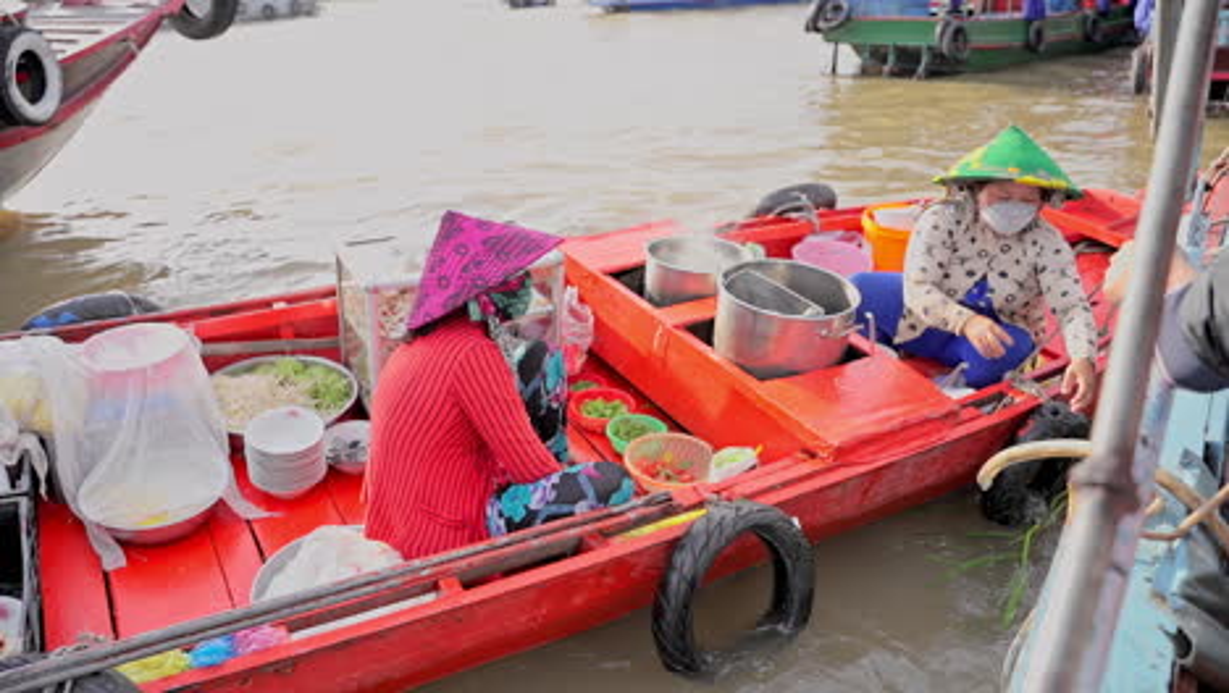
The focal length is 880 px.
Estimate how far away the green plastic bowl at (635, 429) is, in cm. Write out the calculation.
Edges: (611, 447), (663, 421)
Real size: about 26.8 cm
Size in the image = sqrt((663 - 611)^2 + (447 - 421)^2) = 58 px
Depth = focal length * real size / size in the image = 880 * 26.8 / 58 = 406.6 cm
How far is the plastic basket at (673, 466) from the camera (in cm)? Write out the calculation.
Edges: (622, 460), (713, 453)
Real size: about 39.3 cm
Size in the image = sqrt((713 - 622)^2 + (460 - 453)^2) = 91 px
Depth = focal length * real size / size in the image = 880 * 39.3 / 91 = 380.0 cm
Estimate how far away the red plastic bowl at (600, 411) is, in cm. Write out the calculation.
Edges: (568, 410), (636, 410)
Real size: about 32.7 cm
Size in the image = 636 - 568 = 68 px
Depth = focal length * real size / size in the image = 880 * 32.7 / 68 = 423.2 cm
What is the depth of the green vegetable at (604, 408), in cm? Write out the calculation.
Edges: (580, 407), (628, 409)
Real size: about 22.9 cm
Size in the image = sqrt((628 - 580)^2 + (409 - 407)^2) = 48 px
Depth = focal length * real size / size in the image = 880 * 22.9 / 48 = 419.8 cm
